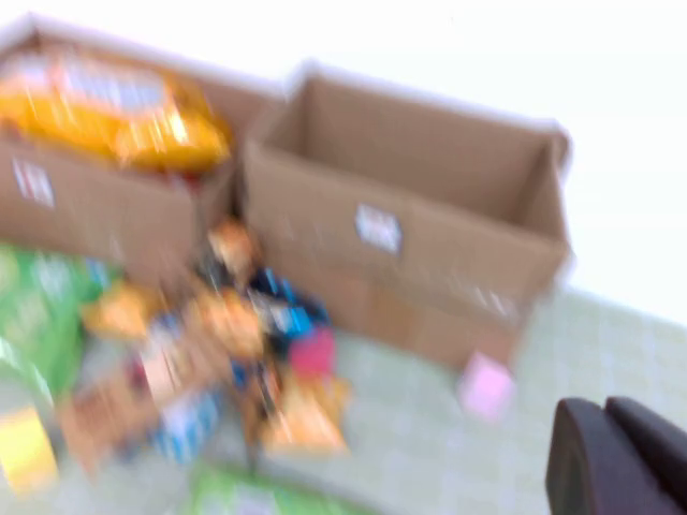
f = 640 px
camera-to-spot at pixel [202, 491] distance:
44.4 centimeters
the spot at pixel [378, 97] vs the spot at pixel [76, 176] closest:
the spot at pixel [76, 176]
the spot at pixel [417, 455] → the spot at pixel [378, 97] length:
36.6 centimeters
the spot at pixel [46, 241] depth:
67.1 centimeters
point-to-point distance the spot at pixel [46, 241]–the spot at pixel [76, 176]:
11.2 centimeters
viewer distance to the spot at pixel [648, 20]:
60.4 centimeters
